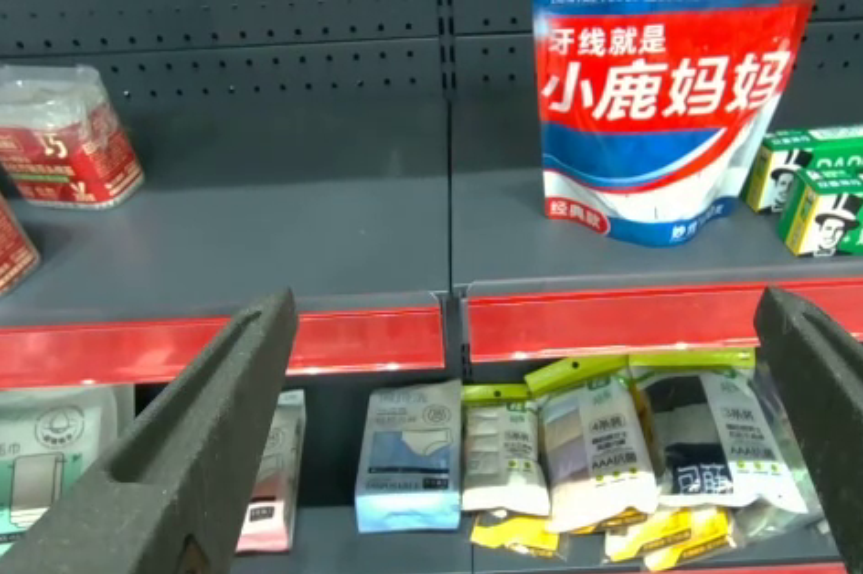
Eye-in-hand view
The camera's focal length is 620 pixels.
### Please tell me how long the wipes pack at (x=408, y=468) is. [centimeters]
17.7cm

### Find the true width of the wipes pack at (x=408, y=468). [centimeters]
11.7cm

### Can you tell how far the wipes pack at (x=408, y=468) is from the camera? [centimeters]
71.5cm

